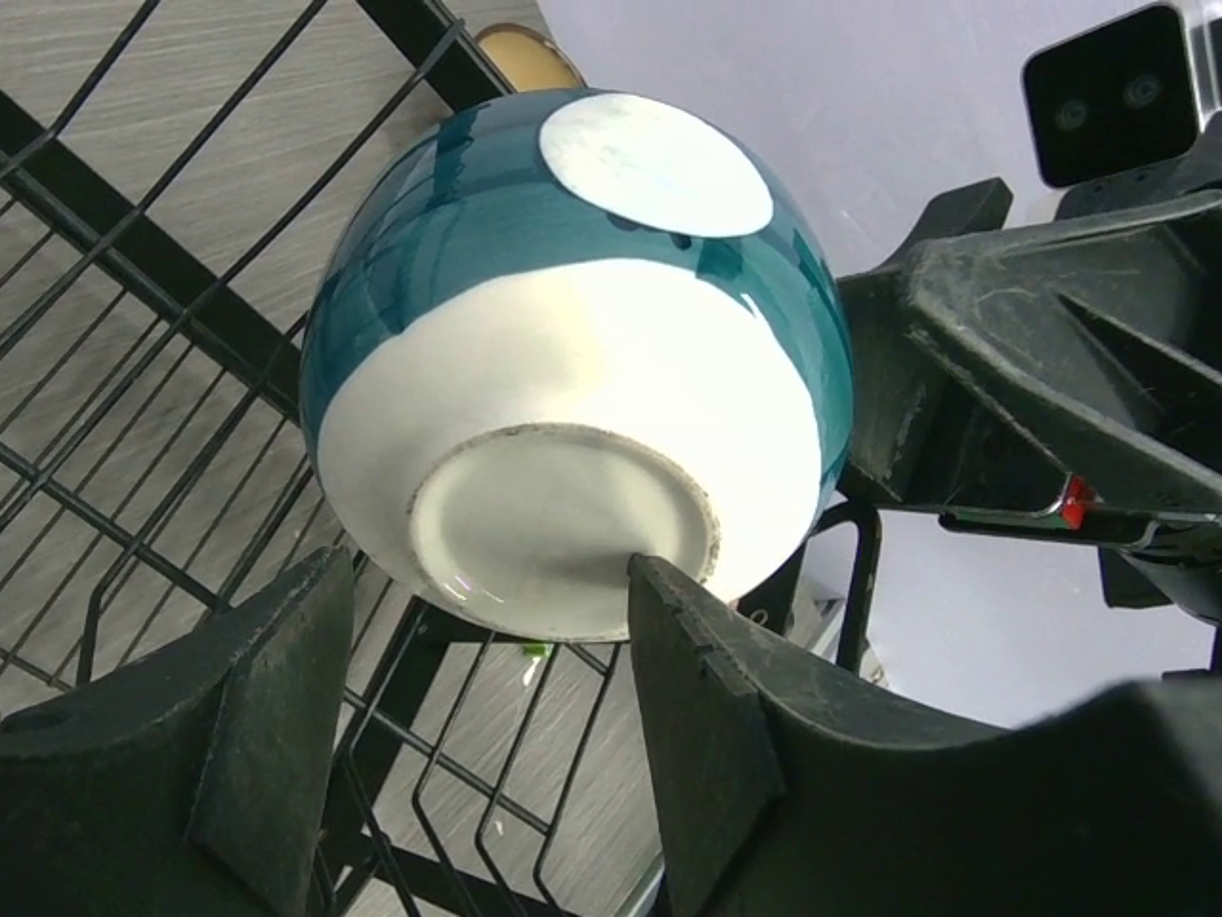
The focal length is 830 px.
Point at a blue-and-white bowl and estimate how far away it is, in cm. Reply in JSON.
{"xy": [577, 371], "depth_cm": 12.0}
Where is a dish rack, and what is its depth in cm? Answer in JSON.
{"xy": [60, 323], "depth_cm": 35.3}
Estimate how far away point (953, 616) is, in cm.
66.2
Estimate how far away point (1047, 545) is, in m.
0.59
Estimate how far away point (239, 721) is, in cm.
8.2
